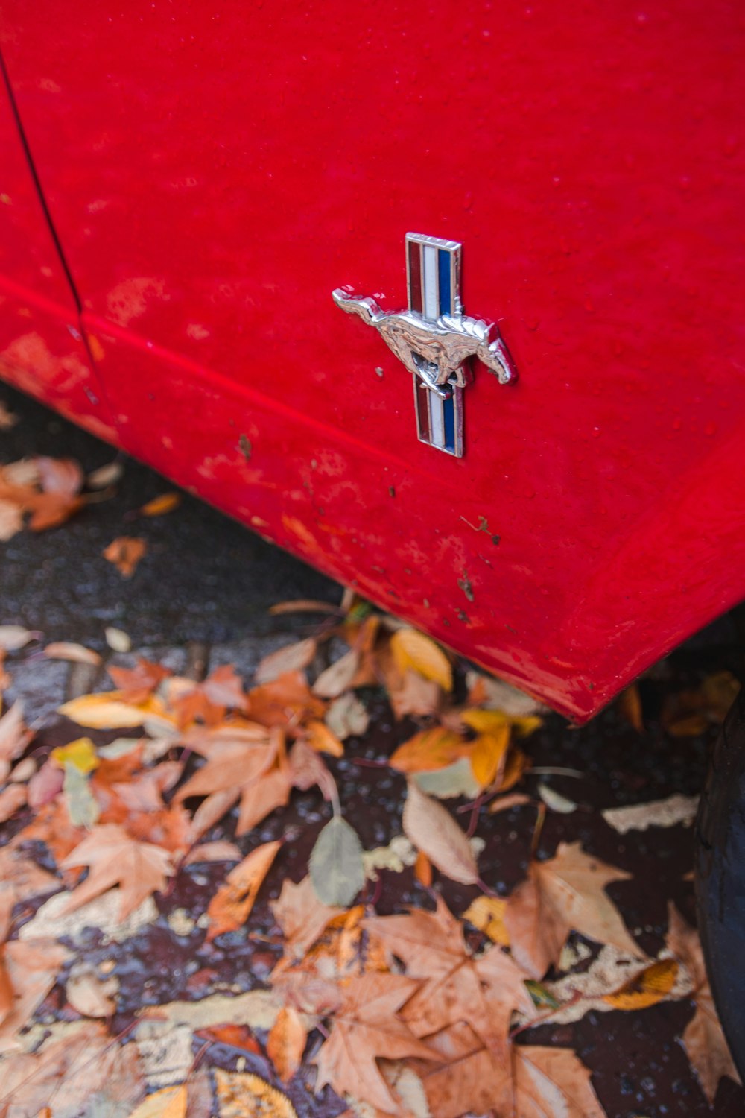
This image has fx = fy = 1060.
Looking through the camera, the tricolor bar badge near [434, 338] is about 0.45 m away.
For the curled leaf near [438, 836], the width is 0.03 m.
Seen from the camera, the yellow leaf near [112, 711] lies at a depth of 0.72 m.
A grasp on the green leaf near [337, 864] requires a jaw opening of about 0.03 m.
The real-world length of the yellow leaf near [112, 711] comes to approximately 0.08 m.
